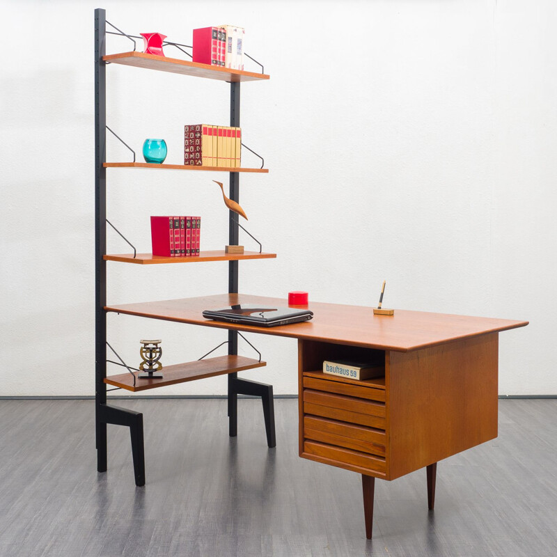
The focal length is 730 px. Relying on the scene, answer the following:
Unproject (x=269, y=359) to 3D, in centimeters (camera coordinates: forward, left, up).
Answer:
(496, 6, -55)

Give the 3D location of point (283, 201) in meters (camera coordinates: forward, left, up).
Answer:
(4.87, -0.03, 0.51)

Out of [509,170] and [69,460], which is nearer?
[69,460]

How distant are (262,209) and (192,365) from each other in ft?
4.91

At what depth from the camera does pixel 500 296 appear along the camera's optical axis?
4922mm

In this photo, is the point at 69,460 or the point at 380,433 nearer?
the point at 380,433

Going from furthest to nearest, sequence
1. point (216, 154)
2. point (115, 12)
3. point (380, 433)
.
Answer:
point (115, 12)
point (216, 154)
point (380, 433)

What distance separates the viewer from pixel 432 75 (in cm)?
480

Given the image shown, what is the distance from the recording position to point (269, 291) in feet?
16.2

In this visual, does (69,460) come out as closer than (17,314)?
Yes

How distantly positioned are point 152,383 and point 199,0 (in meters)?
2.64

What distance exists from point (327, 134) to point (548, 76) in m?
1.49

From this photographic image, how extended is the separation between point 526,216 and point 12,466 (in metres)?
3.49

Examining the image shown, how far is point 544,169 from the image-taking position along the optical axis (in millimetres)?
4867

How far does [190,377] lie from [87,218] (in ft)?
5.80

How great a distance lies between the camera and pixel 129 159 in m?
4.75

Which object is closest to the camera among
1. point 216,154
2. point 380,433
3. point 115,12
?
point 380,433

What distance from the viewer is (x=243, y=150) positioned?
4859mm

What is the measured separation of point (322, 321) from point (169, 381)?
0.82m

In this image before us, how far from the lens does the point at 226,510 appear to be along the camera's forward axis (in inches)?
119

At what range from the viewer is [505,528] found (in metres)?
2.86

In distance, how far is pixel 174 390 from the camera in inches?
194

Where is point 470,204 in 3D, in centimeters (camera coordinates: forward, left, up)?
(487, -127, 49)
